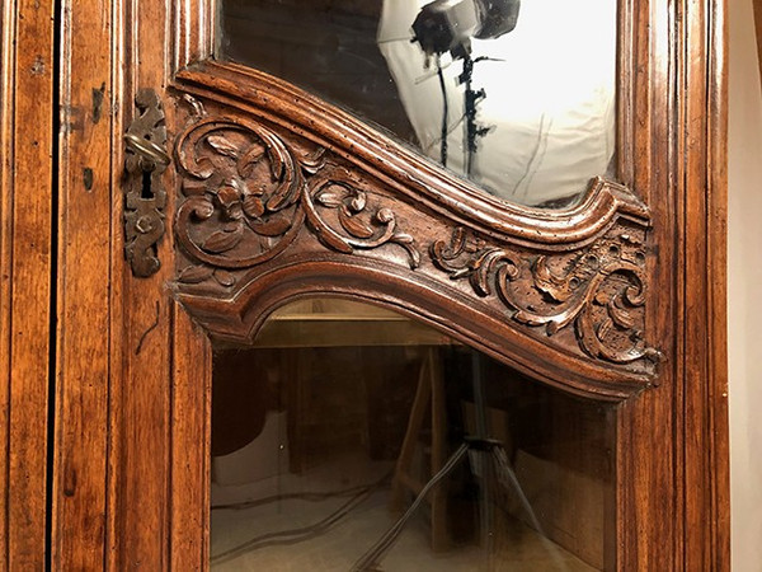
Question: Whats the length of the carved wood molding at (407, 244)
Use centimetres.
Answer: 41.0

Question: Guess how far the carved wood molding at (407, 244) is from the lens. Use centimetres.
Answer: 84.0

